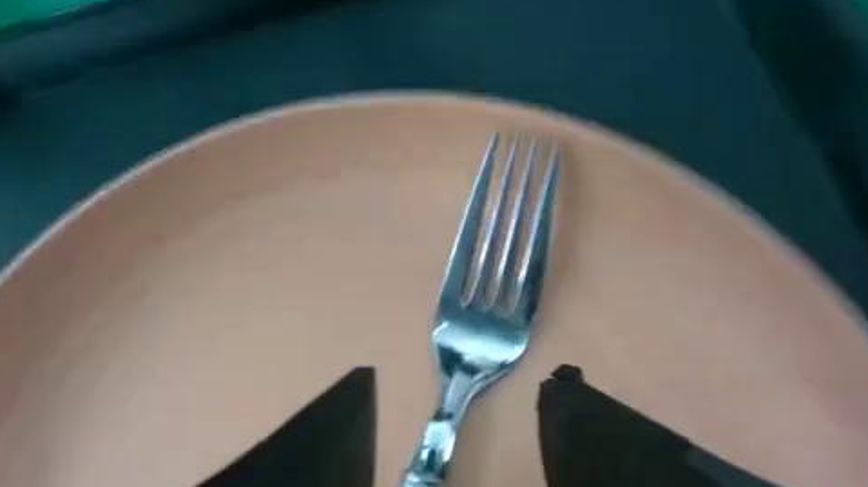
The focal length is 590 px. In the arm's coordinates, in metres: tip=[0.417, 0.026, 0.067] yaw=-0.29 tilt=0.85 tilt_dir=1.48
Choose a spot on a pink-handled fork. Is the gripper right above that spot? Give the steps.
Pink-handled fork: pixel (490, 267)
Spot straight below the gripper: (491, 461)
Offset right in the picture ~ 0.004 m
Offset up in the picture ~ 0.052 m
Picture right, in the arm's axes = (cos(yaw), sin(yaw)) = (cos(-0.29), sin(-0.29)) = (0.958, -0.286)
Picture up, in the arm's axes = (-sin(yaw), cos(yaw)) = (0.286, 0.958)
Move = offset right * picture right + offset up * picture up = 0.004 * (0.958, -0.286) + 0.052 * (0.286, 0.958) = (0.019, 0.049) m
Target = tip + move = (0.417, 0.026) + (0.019, 0.049) = (0.436, 0.075) m
Distance to move = sqrt(0.019**2 + 0.049**2) = 0.053 m
Lined up (within 0.02 m)? 0.053 >= 0.02, so no
